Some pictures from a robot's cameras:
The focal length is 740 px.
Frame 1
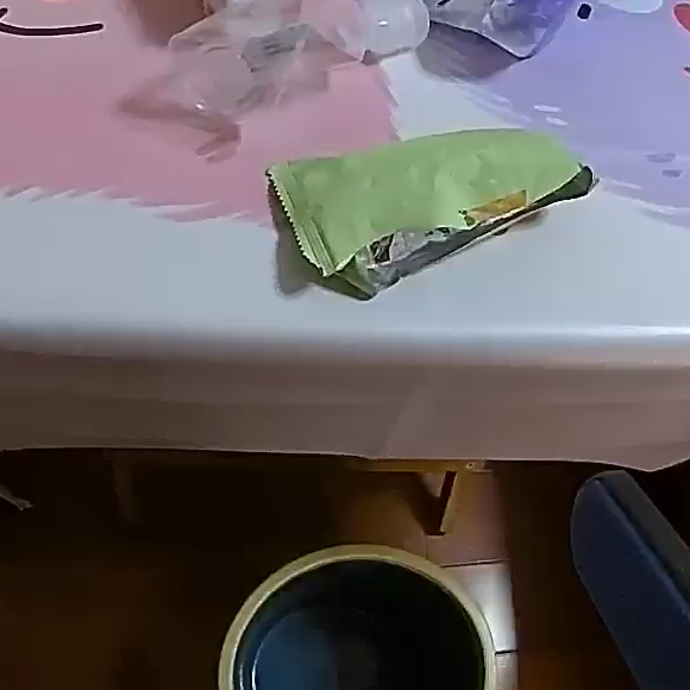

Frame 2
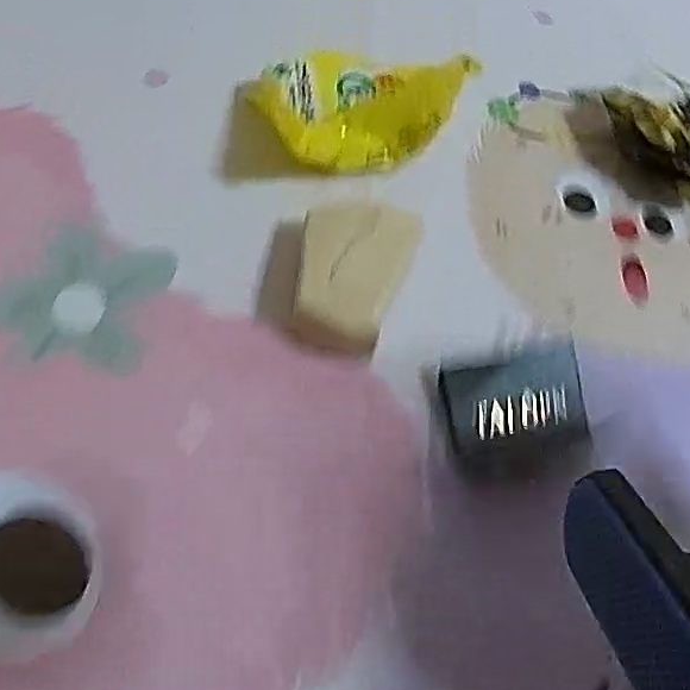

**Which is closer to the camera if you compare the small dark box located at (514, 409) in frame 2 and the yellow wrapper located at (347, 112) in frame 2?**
The small dark box is closest.

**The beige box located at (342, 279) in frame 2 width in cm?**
Around 3.9 centimetres, I'd say.

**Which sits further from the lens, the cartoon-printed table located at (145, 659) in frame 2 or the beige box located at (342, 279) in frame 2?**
The beige box is further away.

